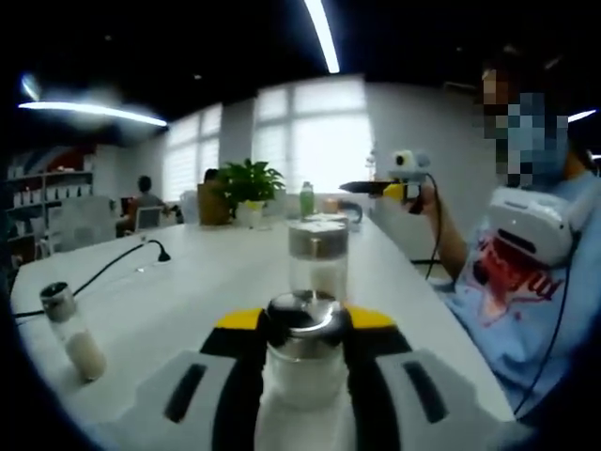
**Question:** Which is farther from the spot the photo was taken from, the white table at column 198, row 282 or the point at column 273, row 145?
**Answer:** The point at column 273, row 145 is further.

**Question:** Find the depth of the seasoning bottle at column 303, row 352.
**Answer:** Depth: 9.2 cm.

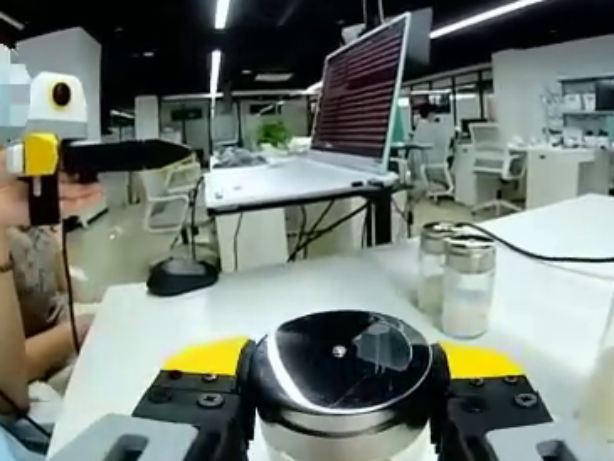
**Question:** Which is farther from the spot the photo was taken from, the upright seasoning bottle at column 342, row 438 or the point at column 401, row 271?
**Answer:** The point at column 401, row 271 is further.

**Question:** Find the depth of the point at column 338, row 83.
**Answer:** Depth: 66.4 cm.

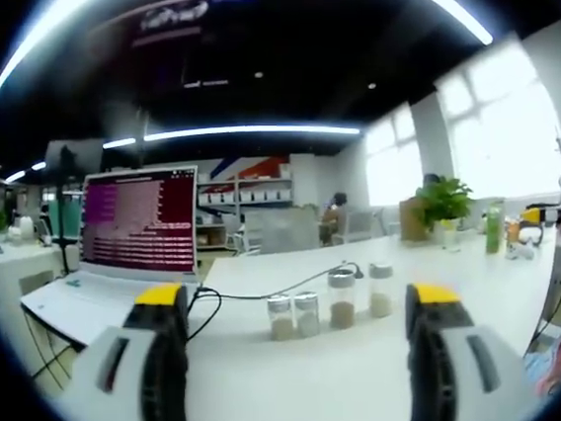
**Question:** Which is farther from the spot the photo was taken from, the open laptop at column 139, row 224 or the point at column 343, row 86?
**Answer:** The point at column 343, row 86 is further.

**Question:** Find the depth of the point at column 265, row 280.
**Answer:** Depth: 74.4 cm.

